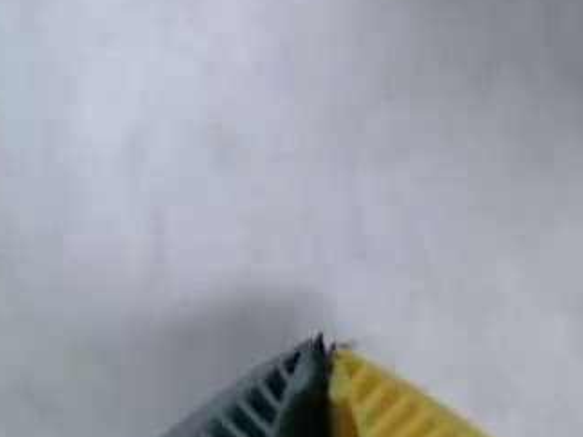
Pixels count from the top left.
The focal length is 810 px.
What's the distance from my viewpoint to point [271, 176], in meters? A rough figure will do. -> ~0.15 meters
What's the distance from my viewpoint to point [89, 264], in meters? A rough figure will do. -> ~0.15 meters
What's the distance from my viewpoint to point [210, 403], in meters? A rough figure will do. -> ~0.11 meters
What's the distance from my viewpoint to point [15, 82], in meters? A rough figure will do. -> ~0.16 meters
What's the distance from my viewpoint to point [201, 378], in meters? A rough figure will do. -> ~0.15 meters
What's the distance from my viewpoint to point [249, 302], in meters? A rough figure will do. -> ~0.15 meters
